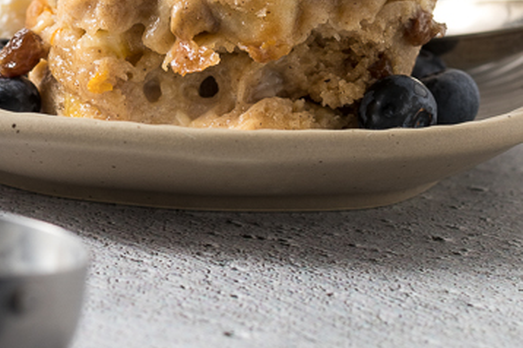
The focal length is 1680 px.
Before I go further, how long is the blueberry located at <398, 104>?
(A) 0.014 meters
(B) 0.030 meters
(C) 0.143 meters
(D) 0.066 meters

A

